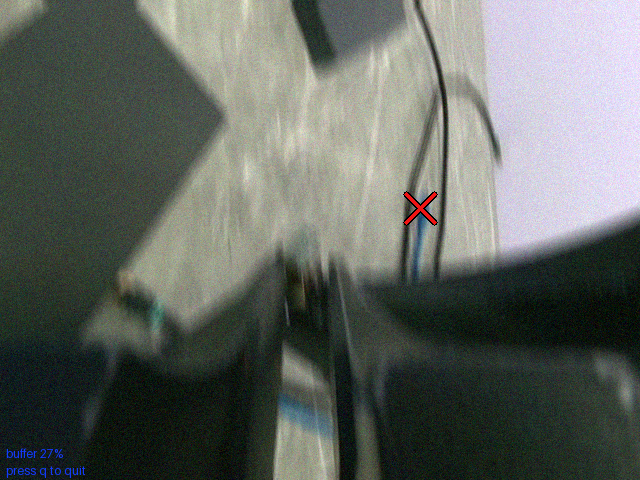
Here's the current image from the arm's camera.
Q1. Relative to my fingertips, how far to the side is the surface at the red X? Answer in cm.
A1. 10.5 centimeters to the right

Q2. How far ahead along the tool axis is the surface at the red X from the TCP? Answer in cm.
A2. 24.3 centimeters

